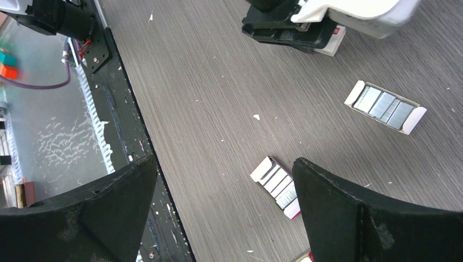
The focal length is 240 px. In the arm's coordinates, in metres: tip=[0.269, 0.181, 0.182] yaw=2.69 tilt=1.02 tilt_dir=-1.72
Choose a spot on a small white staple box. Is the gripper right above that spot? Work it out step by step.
Small white staple box: at (269, 174)
Spot straight below the gripper: (285, 157)
Gap right in the image ~ -0.017 m
Gap up in the image ~ -0.022 m
Image right, in the arm's axes = (cos(yaw), sin(yaw)) = (cos(2.69), sin(2.69)) = (-0.900, 0.436)
Image up, in the arm's axes = (-sin(yaw), cos(yaw)) = (-0.436, -0.900)
Move = gap right * image right + gap up * image up = -0.017 * (-0.900, 0.436) + (-0.022) * (-0.436, -0.900) = (0.025, 0.012) m
New position = tip + move = (0.269, 0.181) + (0.025, 0.012) = (0.294, 0.193) m
Length of the move = sqrt(0.025**2 + 0.012**2) = 0.028 m
Lined up (within 0.02 m)? 0.028 >= 0.02, so no
